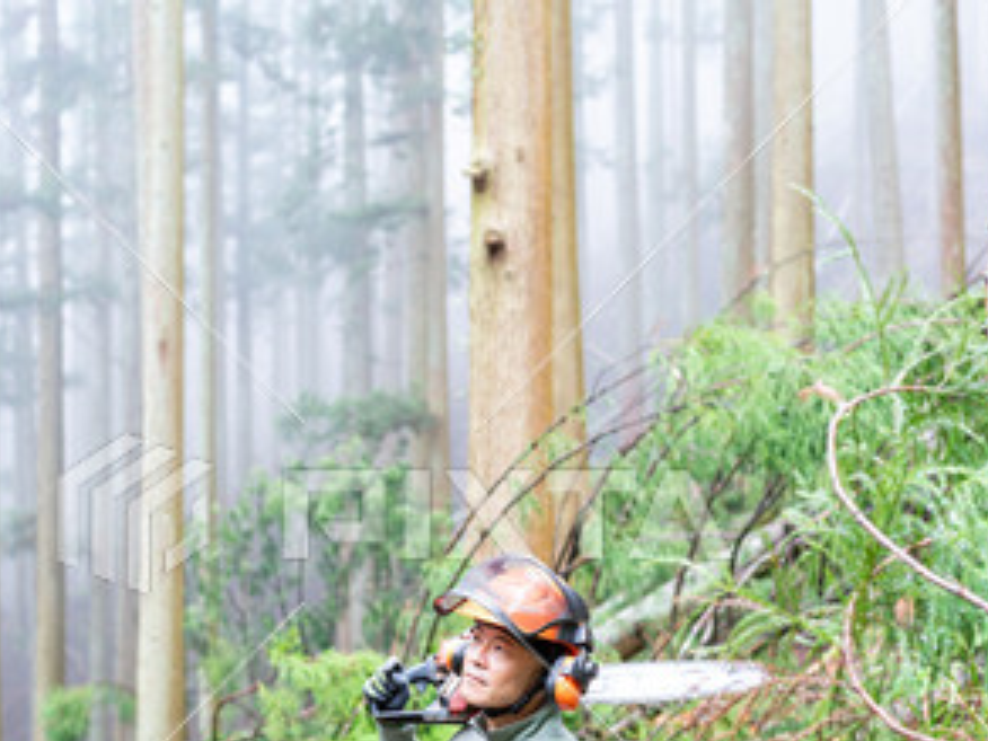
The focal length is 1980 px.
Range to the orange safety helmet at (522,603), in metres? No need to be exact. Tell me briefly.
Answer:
Roughly 3.9 metres.
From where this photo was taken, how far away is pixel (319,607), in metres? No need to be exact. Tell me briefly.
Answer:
It's roughly 5.9 metres from the lens.
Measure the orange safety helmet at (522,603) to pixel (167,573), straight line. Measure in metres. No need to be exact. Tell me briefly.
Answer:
Roughly 2.0 metres.
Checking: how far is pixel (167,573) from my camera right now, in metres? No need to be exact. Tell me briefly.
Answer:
About 5.8 metres.
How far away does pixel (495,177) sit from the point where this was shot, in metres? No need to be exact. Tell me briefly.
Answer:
About 5.8 metres.
